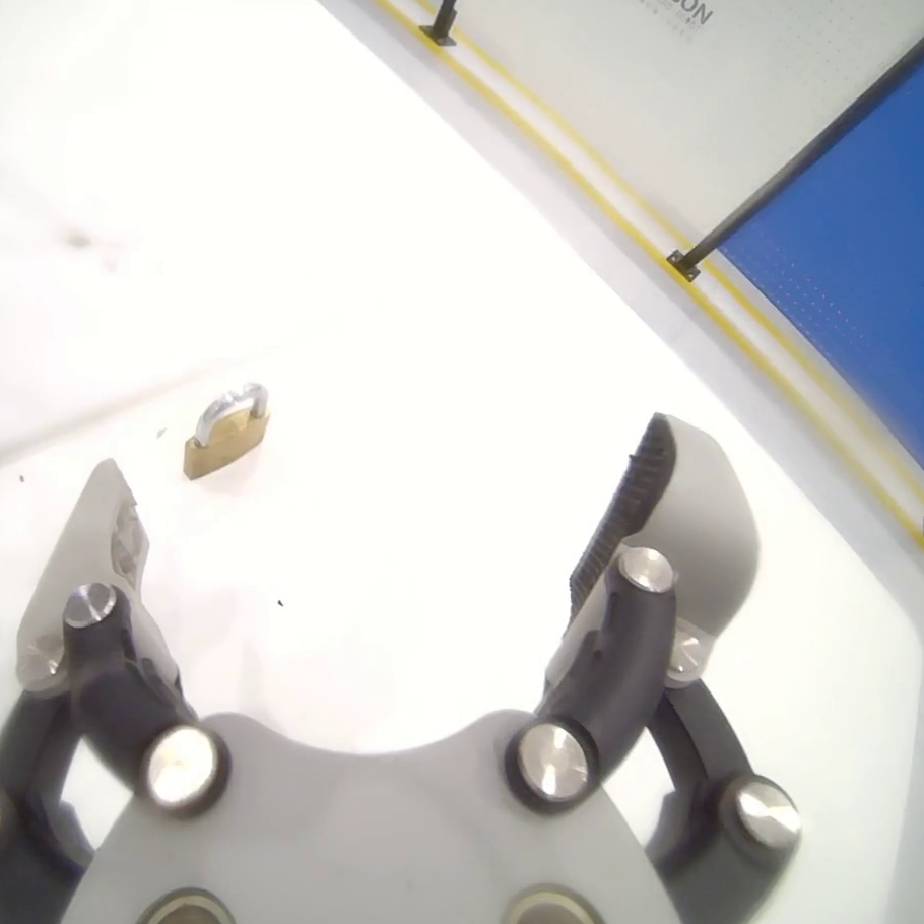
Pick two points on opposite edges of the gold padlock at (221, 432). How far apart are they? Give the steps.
True size ~ 4.8 cm
Edge pixels: (184, 455), (268, 404)
Size in pixels = sqrt((268 - 184)**2 + (455 - 404)**2) = 98 px
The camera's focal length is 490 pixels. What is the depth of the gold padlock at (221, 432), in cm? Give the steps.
Depth = focal length * true size / size in pixels = 490 * 4.8 / 98 = 24.0 cm
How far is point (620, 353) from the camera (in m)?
0.43
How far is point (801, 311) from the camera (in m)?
1.72
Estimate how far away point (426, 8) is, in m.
2.07
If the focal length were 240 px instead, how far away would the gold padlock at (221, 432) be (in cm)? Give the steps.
Depth = focal length * true size / size in pixels = 240 * 4.8 / 98 = 11.8 cm
